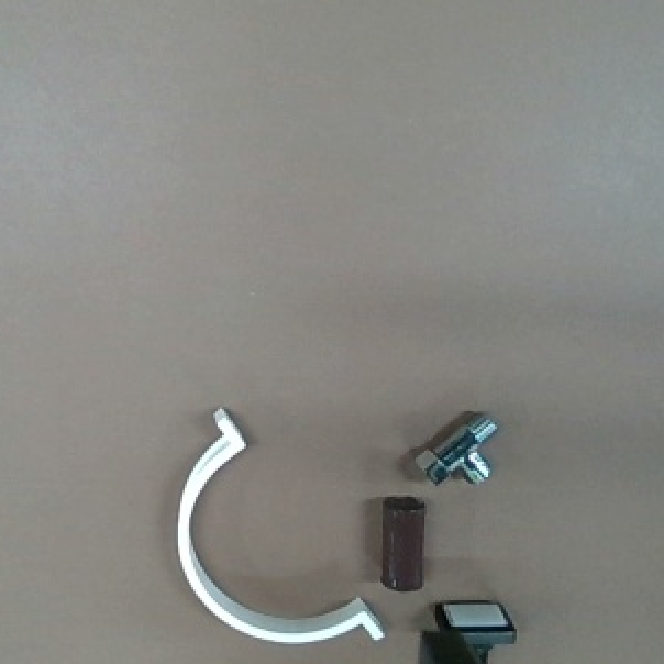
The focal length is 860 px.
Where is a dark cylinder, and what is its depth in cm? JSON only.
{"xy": [401, 555], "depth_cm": 59.6}
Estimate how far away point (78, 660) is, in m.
0.632
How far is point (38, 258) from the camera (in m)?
0.581
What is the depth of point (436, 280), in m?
0.586
